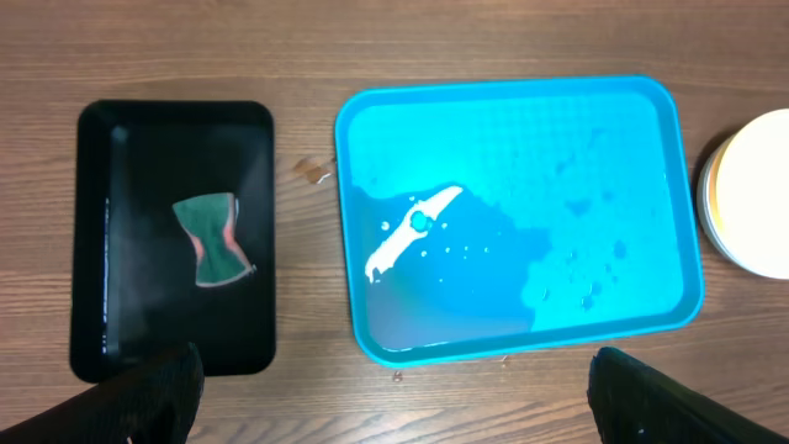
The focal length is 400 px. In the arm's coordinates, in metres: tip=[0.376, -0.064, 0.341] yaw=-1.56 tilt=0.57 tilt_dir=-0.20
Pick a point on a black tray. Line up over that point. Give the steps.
Black tray: pixel (165, 152)
Spot straight below the gripper: (352, 286)
Offset right in the picture ≈ -0.200 m
Offset up in the picture ≈ 0.140 m
Picture right, in the arm's axes = (cos(yaw), sin(yaw)) = (cos(-1.56), sin(-1.56)) = (0.011, -1.000)
Picture up, in the arm's axes = (-sin(yaw), cos(yaw)) = (1.000, 0.011)
Move = offset right * picture right + offset up * picture up = -0.200 * (0.011, -1.000) + 0.140 * (1.000, 0.011) = (0.138, 0.202) m
Target = tip + move = (0.376, -0.064) + (0.138, 0.202) = (0.514, 0.138) m
Distance to move = sqrt(0.138^2 + 0.202^2) = 0.245 m
Lined up before moving (within 0.02 m)? 0.245 >= 0.02, so no
